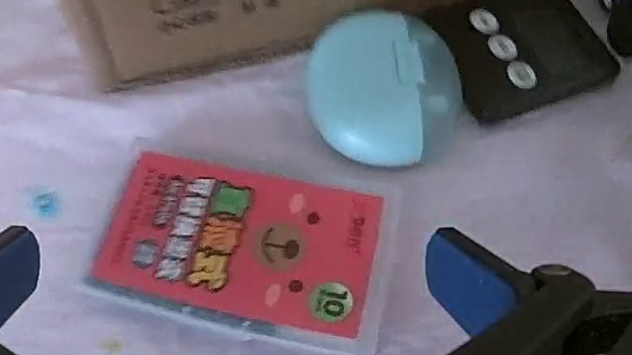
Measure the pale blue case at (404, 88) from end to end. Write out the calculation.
Real span: about 5.0 cm
Opposite edges: (305, 88), (460, 88)
Apparent span = 460 - 305 = 155 px
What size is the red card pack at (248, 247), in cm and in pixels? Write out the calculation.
Real span: about 7.8 cm
Opposite edges: (109, 220), (373, 272)
Apparent span = sqrt((373 - 109)^2 + (272 - 220)^2) = 269 px
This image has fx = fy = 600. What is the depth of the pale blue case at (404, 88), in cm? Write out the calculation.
Distance from the camera = focal length * real span / apparent span = 600 * 5.0 / 155 = 19.4 cm
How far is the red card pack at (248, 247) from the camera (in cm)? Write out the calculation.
Distance from the camera = focal length * real span / apparent span = 600 * 7.8 / 269 = 17.4 cm
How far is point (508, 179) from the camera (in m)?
0.178
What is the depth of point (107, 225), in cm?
17.1
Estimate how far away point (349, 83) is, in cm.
18.4
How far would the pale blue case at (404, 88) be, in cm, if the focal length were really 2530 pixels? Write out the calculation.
Distance from the camera = focal length * real span / apparent span = 2530 * 5.0 / 155 = 81.6 cm
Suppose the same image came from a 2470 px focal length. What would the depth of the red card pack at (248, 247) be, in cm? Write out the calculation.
Distance from the camera = focal length * real span / apparent span = 2470 * 7.8 / 269 = 71.6 cm
